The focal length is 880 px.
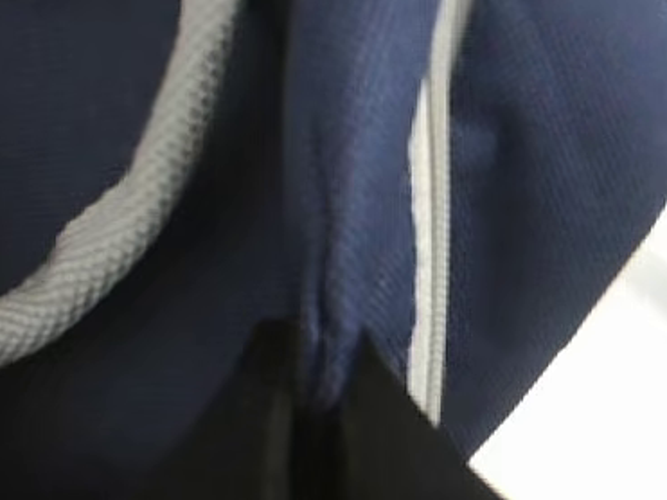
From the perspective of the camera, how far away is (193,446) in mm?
85

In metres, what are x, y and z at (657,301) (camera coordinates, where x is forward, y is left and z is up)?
(0.534, -0.190, -0.030)

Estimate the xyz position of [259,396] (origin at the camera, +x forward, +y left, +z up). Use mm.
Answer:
(95, 8, -16)

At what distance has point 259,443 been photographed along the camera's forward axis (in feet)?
0.282

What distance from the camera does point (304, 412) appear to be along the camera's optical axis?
0.102 m

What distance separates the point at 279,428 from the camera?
90 millimetres

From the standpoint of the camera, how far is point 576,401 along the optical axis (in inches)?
17.65

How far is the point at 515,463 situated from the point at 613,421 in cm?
7.6

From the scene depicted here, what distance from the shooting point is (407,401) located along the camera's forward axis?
0.096m

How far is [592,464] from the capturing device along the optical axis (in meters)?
0.429

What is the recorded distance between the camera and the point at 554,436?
0.427 m
